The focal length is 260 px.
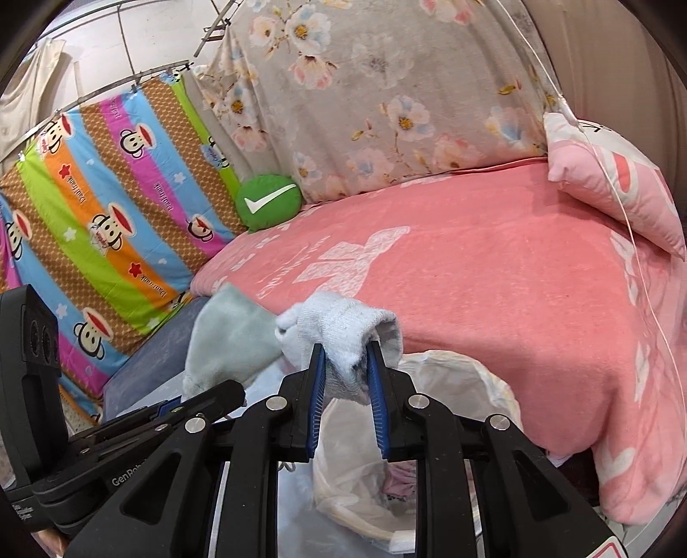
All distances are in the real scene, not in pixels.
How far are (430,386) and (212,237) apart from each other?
1.23 metres

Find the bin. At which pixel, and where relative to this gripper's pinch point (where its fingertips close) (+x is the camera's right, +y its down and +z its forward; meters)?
(464,386), offset (0.161, 0.098, 0.191)

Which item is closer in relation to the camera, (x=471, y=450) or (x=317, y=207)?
(x=471, y=450)

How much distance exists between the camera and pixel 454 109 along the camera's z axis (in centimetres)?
63.4

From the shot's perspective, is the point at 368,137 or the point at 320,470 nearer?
the point at 320,470

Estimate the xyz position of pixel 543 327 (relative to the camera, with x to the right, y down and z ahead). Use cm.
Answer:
(24.2, 4.7, 25.6)

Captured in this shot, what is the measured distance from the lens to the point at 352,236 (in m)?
0.72

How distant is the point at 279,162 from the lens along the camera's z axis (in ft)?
4.05

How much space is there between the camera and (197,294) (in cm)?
111.4

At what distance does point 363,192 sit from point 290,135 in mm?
426

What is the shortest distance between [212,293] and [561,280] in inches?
42.31

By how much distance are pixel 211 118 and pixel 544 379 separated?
1.59 metres

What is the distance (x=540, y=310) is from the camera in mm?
275

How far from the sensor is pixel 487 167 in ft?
2.35

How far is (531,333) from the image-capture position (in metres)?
0.26

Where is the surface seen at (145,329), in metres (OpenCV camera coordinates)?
(-0.909, 0.183, 0.952)

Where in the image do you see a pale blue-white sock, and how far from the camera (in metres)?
(344, 331), 0.117 metres

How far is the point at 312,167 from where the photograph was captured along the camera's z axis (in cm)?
112.7

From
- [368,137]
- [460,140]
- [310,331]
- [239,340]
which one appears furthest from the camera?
[368,137]
